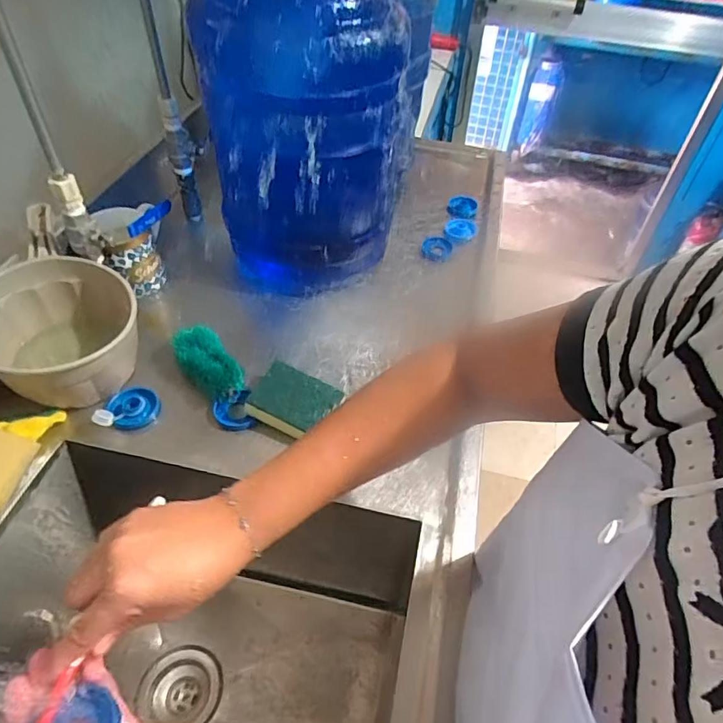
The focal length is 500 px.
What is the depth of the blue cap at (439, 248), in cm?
86.8
